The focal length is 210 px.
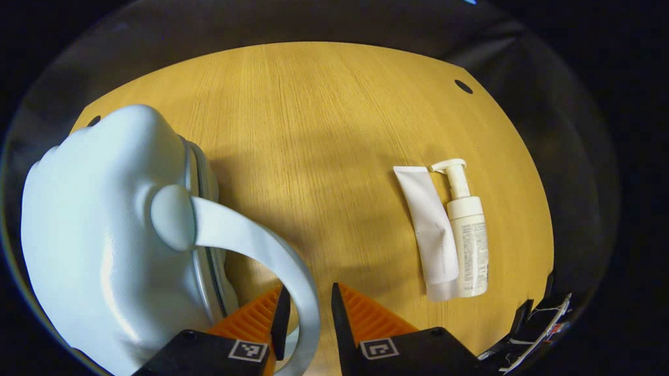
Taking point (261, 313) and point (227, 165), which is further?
point (227, 165)

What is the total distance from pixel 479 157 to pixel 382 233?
0.24m

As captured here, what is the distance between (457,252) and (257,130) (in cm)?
27.4

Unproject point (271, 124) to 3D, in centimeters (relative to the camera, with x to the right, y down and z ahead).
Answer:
(-7.4, -9.0, 23.5)

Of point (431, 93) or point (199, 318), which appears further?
point (431, 93)

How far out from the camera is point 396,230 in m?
0.21

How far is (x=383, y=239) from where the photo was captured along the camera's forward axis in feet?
0.66

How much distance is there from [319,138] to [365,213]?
0.11 meters

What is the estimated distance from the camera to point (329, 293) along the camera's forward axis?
172 millimetres

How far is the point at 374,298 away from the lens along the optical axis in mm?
176

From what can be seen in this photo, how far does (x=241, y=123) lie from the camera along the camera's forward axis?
9.05 inches

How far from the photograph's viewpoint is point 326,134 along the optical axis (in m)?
0.24

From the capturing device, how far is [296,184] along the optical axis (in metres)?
0.21

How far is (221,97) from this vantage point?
0.25 m

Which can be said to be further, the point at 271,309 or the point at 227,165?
the point at 227,165

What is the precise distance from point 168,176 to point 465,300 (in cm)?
32.8

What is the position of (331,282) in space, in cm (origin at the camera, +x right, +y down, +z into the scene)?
(-0.1, 9.9, 17.6)

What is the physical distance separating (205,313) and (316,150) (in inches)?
7.98

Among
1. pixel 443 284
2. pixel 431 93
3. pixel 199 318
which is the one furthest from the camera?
pixel 431 93

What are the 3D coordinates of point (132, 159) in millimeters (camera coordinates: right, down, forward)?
(-94, -19, 63)

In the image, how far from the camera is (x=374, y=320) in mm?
87

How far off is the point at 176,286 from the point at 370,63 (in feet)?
1.47

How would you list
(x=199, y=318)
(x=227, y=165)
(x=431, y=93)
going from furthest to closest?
(x=431, y=93)
(x=227, y=165)
(x=199, y=318)
